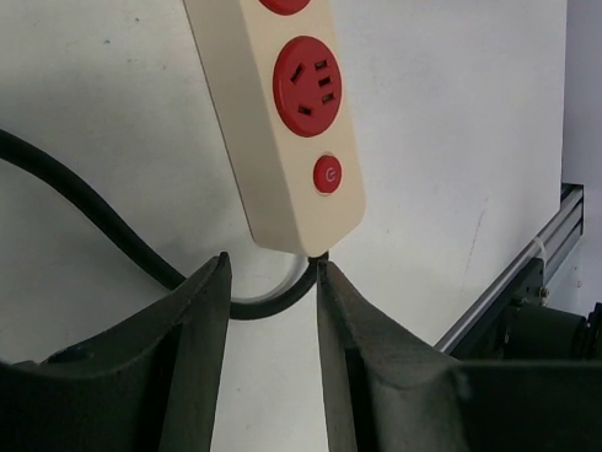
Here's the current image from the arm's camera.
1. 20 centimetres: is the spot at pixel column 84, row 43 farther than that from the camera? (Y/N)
N
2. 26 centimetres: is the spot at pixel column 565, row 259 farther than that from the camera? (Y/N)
Y
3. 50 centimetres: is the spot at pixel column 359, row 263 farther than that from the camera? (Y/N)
N
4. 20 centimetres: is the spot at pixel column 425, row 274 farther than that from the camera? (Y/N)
Y
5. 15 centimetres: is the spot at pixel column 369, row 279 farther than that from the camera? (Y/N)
Y
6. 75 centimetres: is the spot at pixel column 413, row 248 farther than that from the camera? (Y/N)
N
